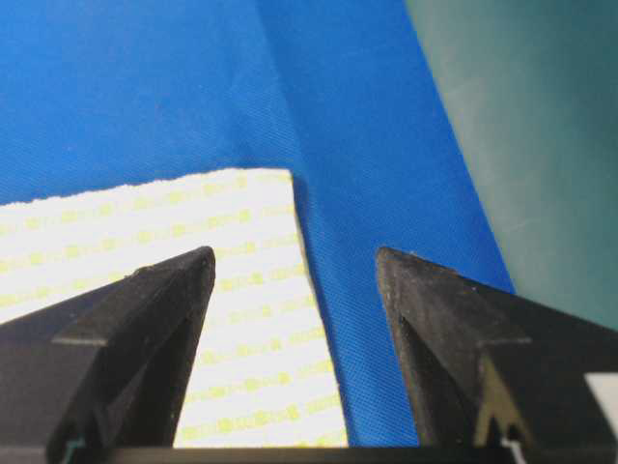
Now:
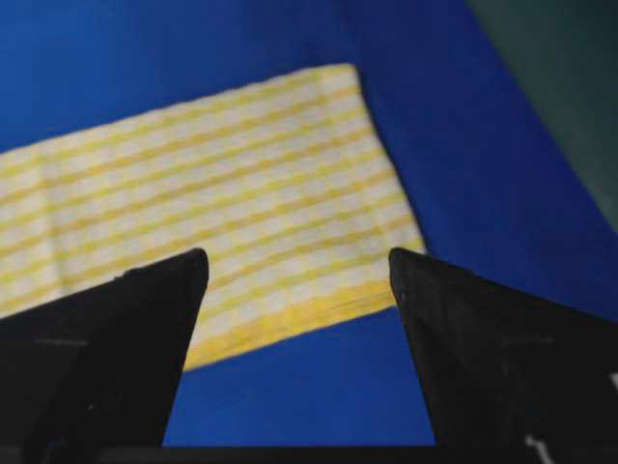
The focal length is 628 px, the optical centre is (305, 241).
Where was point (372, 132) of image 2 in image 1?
[308, 272]
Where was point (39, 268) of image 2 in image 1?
out of view
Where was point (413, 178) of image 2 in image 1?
[351, 339]
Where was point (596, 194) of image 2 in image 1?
hidden
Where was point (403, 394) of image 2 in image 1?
out of view
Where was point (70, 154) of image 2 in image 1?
out of view
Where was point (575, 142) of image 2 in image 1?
hidden
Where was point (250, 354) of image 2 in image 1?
out of view
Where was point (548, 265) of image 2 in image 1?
out of view
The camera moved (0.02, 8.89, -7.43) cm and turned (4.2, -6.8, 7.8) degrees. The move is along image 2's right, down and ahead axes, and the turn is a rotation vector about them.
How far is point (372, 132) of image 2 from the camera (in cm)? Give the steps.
Same point in image 1: (308, 272)
Lens distortion: small
Corrected for the turn = (308, 272) rotated by (-4.2, 6.8, -7.8) degrees = (390, 313)
Disparity in y = 313 - 132 = 181 px
Pixels from centre = 313 - 241 = 72 px
Depth = (focal length * move down - pixels from centre * move ahead) / disparity = (628 * 8.89 - 72 * (-7.43)) / 181 = (5582.92 - (-534.96)) / 181 = 6117.88 / 181 = 33.8 cm
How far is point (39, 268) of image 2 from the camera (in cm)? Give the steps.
Same point in image 1: out of view, so can't triangulate
Depth ~ 31.2 cm
